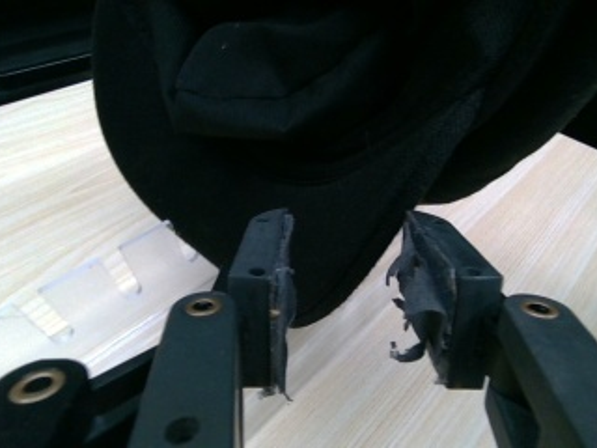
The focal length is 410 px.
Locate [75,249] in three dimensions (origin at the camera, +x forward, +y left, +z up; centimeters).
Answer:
(28.9, 15.7, -1.8)

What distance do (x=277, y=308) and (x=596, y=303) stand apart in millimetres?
296

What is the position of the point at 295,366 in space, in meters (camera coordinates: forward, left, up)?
(0.236, 0.001, -0.083)

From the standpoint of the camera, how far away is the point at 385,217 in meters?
0.139

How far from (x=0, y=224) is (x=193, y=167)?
202 millimetres

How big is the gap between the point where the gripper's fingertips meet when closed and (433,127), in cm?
4.7

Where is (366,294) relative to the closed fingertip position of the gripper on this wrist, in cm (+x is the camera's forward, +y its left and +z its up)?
(16.1, -3.2, -4.1)

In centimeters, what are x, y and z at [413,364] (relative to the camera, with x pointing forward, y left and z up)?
(24.0, -6.9, -8.5)

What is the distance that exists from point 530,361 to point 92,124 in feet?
1.404

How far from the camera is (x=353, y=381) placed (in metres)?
0.232

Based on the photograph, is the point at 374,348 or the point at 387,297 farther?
the point at 387,297

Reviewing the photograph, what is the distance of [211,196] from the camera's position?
195 mm

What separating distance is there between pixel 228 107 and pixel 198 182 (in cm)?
6.0

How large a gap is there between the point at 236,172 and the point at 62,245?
0.179 metres

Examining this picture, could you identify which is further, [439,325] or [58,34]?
[58,34]

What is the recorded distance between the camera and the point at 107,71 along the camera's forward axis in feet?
0.599

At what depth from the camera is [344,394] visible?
0.226m

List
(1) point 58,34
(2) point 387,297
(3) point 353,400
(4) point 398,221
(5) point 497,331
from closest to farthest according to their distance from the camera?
(5) point 497,331 < (4) point 398,221 < (3) point 353,400 < (2) point 387,297 < (1) point 58,34

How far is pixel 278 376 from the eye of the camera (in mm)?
82

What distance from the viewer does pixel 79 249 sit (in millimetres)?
289

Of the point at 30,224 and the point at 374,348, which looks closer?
the point at 374,348

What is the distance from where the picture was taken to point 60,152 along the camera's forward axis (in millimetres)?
365

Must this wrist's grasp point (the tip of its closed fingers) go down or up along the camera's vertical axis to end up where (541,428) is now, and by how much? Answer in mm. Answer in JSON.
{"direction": "down", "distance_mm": 22}

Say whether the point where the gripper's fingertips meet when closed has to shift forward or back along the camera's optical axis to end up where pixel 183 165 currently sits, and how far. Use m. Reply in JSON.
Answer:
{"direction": "forward", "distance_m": 0.083}

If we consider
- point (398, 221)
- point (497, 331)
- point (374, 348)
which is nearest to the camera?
point (497, 331)

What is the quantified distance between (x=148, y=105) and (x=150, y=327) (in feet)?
0.428

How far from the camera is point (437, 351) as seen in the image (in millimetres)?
85
